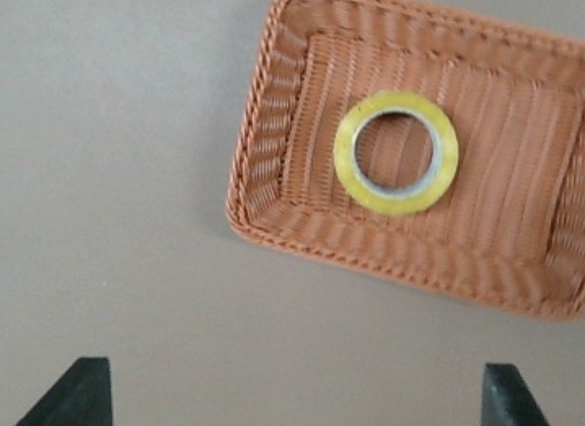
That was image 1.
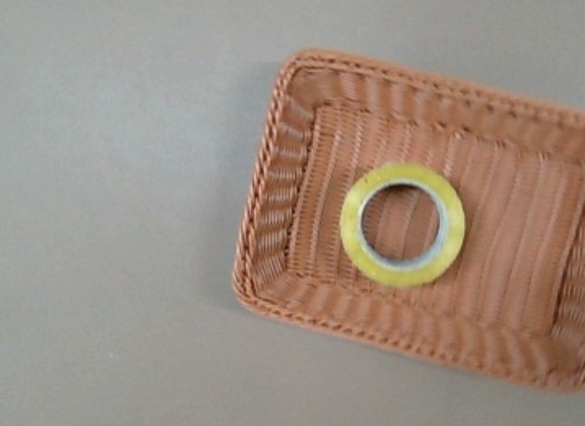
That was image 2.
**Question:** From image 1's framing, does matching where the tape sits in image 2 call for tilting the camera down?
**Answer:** No

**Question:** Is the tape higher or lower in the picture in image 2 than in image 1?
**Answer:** Lower

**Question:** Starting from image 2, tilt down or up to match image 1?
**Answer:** Down

